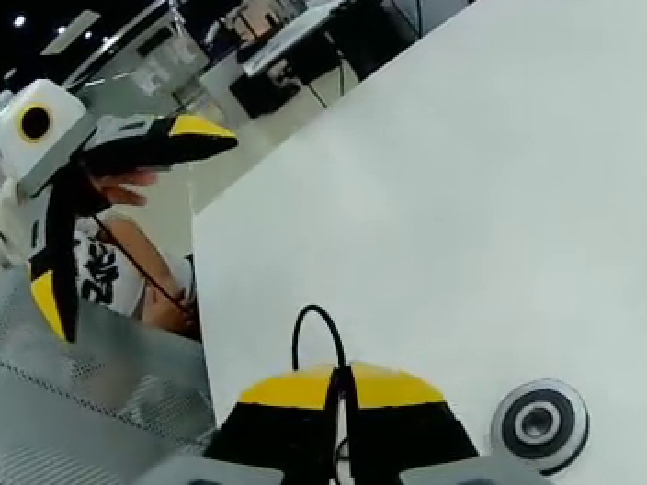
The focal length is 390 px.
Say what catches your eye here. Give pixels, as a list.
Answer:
- ring (567,427)

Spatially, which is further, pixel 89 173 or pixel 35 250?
pixel 89 173

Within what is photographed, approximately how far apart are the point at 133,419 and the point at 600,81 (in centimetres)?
46.7

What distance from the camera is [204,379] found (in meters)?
0.319

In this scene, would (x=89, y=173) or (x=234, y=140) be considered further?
(x=89, y=173)

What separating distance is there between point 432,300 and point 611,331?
0.362 ft

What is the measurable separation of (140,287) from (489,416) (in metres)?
0.709

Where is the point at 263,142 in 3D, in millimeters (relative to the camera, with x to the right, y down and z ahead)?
(-481, -795, 3015)

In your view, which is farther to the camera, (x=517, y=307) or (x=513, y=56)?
(x=513, y=56)

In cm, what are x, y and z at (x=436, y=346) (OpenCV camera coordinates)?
(6.3, 6.0, 20.8)

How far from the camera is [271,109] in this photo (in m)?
3.705

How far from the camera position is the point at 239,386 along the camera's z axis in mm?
272

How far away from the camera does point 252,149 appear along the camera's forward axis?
3.060m

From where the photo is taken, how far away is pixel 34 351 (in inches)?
8.88

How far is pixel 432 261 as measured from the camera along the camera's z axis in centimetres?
25.2

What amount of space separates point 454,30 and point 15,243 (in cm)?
64.7

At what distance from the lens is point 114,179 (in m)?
0.286

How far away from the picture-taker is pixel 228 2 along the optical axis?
3.111m
